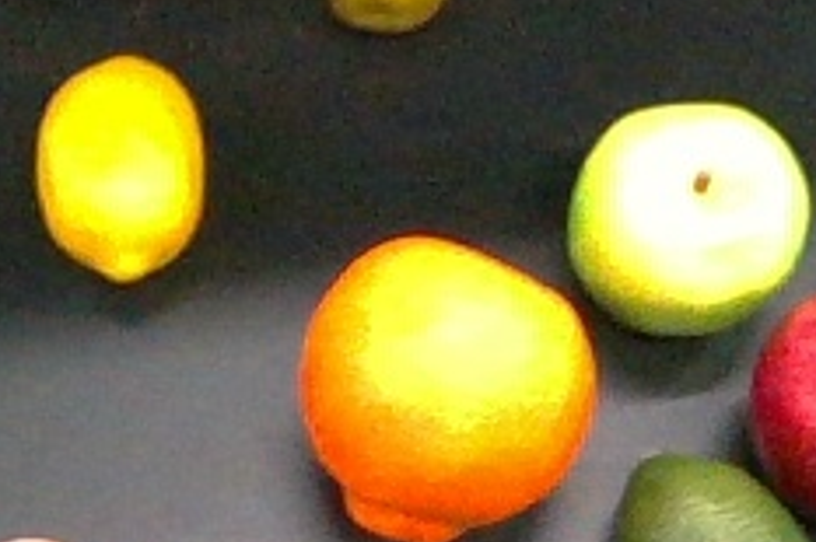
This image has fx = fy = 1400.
In relation to the lemon, is the large orange-yellow fruit located at (x=443, y=382) right or left in the image?
(a) left
(b) right
=> b
Relative to where the lemon is in the frame, is the large orange-yellow fruit located at (x=443, y=382) up or down?
(a) down
(b) up
=> a
At a 4 cm opening, is the lemon narrow enough for the gripper fingers?
(a) No
(b) Yes
=> a
Does the large orange-yellow fruit located at (x=443, y=382) exceed the width that fits between gripper fingers opened to 20 cm?
(a) Yes
(b) No
=> b
